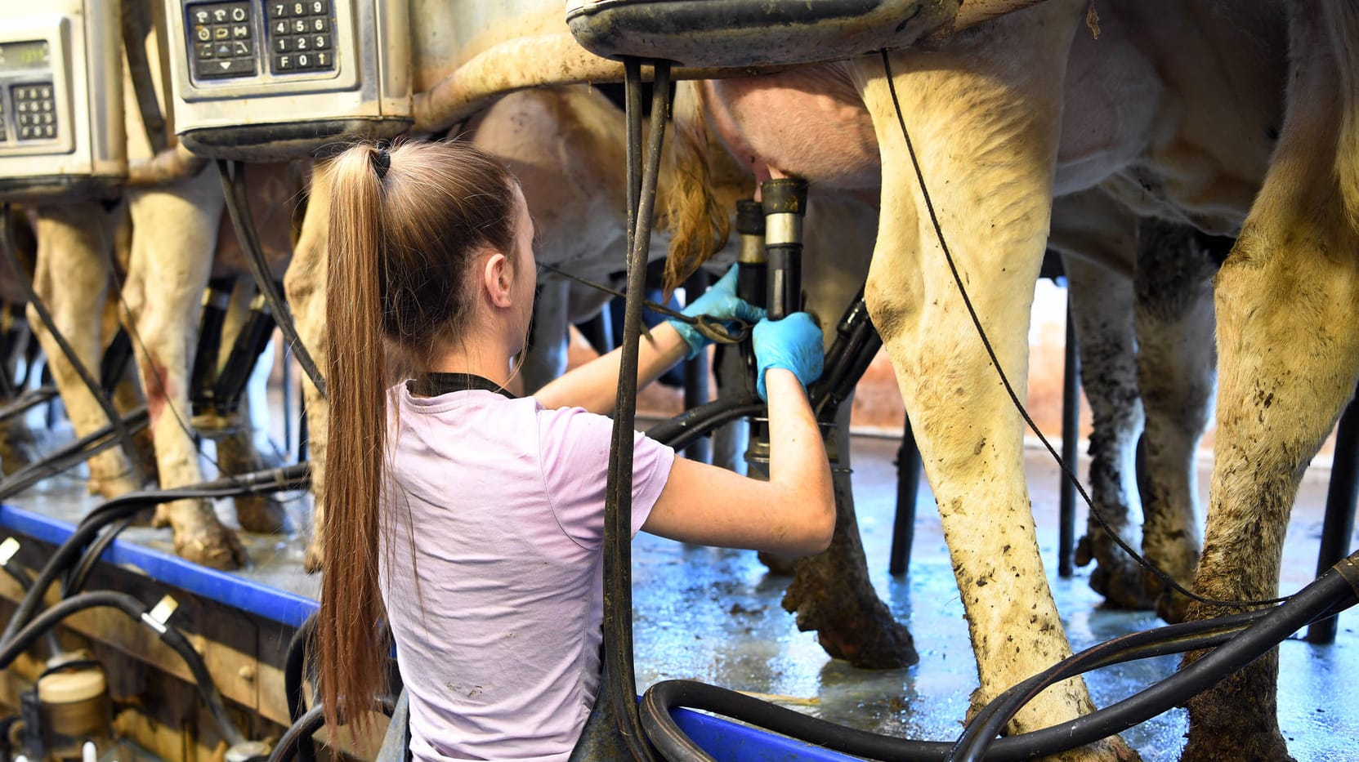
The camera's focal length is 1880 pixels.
In this image, the depth of the black cable @ (1010, 387) is roughly 2.3 metres.
Measured from the camera, the blue latex glove @ (717, 310) is 2.6 metres away.
A straight line from the blue latex glove @ (717, 310) to the black cable @ (1010, 387) would be 0.5 metres long.
Measured from the camera, the spot at (1258, 277) is 2.4 metres away.
